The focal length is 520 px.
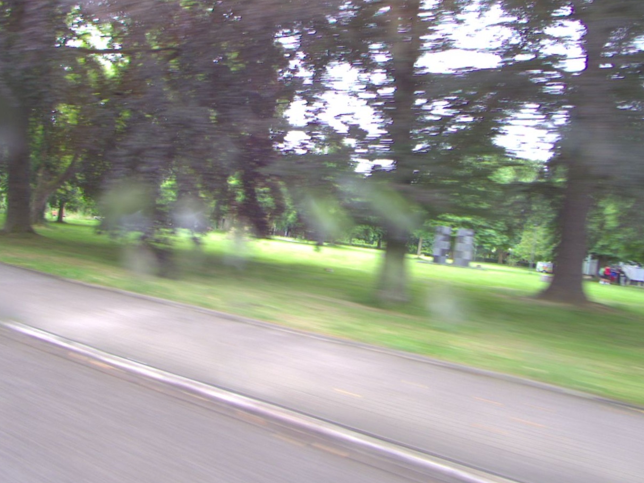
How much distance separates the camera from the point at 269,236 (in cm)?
1879

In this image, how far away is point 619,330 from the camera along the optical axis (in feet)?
42.0

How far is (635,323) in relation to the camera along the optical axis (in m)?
14.2

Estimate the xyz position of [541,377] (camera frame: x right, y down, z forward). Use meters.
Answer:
(2.62, 1.59, 6.70)

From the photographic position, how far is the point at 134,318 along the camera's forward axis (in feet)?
24.8

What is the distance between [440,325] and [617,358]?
2.69 m

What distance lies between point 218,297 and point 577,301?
1179 centimetres

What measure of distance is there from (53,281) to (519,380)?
27.6 ft

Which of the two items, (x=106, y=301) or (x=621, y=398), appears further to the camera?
(x=106, y=301)

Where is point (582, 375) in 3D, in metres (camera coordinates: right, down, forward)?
(3.17, 1.59, 6.89)

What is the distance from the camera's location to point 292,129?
11645mm

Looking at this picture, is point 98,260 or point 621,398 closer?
point 621,398

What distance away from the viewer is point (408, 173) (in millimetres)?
9831

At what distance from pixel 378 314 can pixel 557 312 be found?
6801 mm

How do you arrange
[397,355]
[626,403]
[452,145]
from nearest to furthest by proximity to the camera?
1. [626,403]
2. [397,355]
3. [452,145]

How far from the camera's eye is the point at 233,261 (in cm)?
1961

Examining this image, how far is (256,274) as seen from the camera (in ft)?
48.9

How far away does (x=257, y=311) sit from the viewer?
8.69 metres

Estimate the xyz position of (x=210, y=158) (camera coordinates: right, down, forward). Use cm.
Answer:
(-244, -175, 1121)

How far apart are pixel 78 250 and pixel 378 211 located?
9.50m

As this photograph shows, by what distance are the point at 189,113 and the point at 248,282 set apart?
4.08 metres

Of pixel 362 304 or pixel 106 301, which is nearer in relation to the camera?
pixel 106 301

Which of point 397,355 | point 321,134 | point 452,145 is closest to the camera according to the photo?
point 397,355
